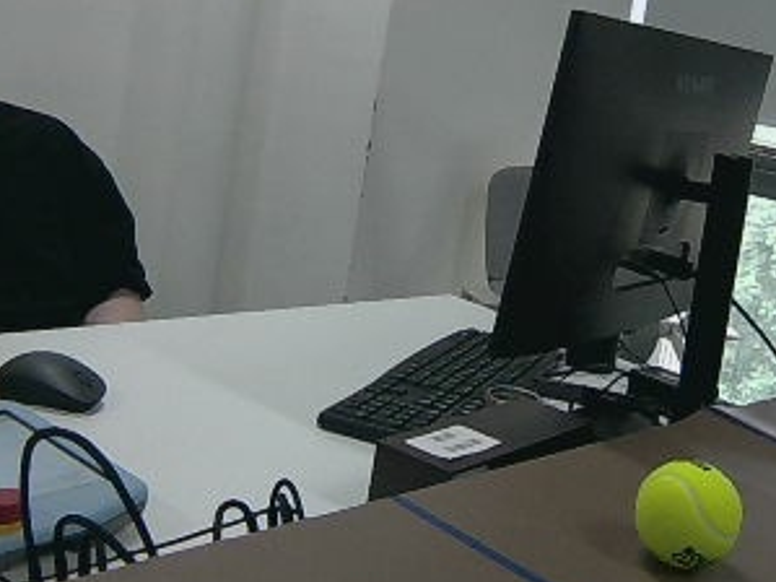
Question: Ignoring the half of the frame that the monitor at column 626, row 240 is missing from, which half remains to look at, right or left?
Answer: Right

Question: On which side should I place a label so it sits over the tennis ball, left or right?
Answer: Right

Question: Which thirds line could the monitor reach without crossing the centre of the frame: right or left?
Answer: Right

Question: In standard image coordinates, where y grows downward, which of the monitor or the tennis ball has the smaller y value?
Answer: The monitor

